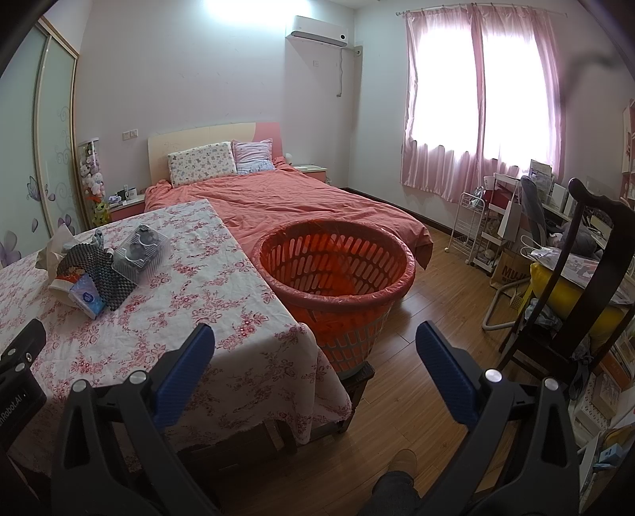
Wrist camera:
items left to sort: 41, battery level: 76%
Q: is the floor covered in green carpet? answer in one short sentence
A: no, the floor is wood-look planks.
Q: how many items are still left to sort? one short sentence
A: there are 41 items left to sort.
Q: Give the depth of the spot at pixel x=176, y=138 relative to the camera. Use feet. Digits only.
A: 6.4
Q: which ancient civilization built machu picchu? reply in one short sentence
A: machu picchu was built by the inca.
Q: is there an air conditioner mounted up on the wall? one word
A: yes
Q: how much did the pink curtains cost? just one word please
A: unknown
